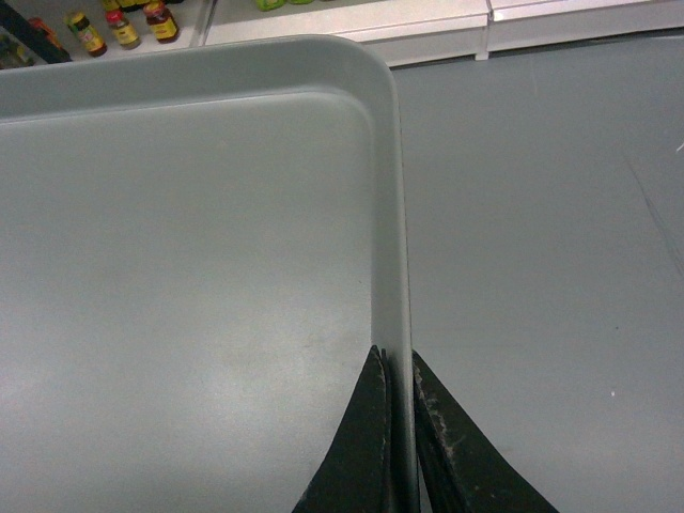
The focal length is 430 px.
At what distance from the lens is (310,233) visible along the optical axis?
0.406 feet

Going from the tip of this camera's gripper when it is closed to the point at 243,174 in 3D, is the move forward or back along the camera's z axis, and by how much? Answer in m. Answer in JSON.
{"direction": "forward", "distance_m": 0.037}

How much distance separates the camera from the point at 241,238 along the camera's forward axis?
12.6 cm

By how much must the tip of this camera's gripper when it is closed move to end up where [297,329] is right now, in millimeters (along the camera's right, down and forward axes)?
(-22, -6, 8)

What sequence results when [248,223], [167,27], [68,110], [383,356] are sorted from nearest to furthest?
[383,356] < [248,223] < [68,110] < [167,27]

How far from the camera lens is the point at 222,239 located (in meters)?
0.13

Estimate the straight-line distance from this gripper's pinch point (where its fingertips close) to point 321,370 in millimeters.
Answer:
16

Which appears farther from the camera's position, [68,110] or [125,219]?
[68,110]

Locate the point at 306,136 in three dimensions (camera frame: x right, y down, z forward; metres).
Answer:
(-0.014, -0.043, 0.143)

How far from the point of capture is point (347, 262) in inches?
4.62

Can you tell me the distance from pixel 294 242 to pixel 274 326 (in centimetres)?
2.6

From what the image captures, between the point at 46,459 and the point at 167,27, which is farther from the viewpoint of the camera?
the point at 167,27

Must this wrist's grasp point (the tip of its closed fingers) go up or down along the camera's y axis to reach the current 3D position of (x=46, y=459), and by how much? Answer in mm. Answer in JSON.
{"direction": "down", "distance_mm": 24}

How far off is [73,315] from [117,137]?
69mm

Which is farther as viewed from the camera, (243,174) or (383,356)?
(243,174)

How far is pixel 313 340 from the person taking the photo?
0.11 metres

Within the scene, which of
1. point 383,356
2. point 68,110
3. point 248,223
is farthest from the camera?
point 68,110

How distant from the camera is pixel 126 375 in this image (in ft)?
0.36

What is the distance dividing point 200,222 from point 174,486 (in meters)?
0.07

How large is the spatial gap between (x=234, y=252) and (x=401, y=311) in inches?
2.19

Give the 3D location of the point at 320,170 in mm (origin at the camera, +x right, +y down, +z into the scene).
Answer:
(-9, -30, 135)

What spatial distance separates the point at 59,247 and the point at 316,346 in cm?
9.0

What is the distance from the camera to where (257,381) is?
106 millimetres

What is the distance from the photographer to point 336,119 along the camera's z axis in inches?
5.67

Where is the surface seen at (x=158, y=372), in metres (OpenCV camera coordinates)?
(-0.049, 0.028, 0.109)

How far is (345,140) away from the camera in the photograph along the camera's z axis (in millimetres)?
139

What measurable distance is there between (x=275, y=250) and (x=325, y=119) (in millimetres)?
52
